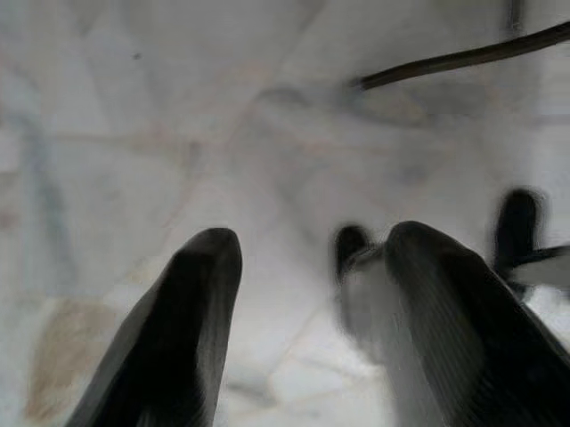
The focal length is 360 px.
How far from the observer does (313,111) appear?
64.4cm

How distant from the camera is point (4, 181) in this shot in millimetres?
783

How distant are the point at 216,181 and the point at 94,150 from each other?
284 millimetres

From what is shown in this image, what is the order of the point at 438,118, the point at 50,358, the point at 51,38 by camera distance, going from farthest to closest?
the point at 51,38, the point at 50,358, the point at 438,118

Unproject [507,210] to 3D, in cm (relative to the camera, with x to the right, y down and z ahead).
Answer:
(37.9, -0.5, 62.8)

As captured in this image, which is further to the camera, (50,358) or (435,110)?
(50,358)

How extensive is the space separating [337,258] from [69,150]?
601 millimetres

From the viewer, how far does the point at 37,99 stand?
815 millimetres

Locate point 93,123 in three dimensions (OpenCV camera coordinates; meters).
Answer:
(-0.409, -0.188, 0.757)

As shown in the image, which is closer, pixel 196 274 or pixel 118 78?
pixel 196 274

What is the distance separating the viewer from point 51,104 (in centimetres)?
80.6

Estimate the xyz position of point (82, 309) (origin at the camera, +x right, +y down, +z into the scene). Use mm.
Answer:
(-405, 189, 710)

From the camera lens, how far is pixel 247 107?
25.84 inches

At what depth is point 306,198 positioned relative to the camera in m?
0.65

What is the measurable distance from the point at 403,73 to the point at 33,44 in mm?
833

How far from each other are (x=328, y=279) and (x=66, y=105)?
67.8 centimetres

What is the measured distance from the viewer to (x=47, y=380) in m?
0.73

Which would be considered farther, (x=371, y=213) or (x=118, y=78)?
(x=118, y=78)

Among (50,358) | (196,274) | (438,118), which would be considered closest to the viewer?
(196,274)

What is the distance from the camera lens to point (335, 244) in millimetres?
647

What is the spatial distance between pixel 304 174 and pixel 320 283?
0.649 feet

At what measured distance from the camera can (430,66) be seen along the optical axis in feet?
1.75

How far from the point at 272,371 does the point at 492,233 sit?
469mm
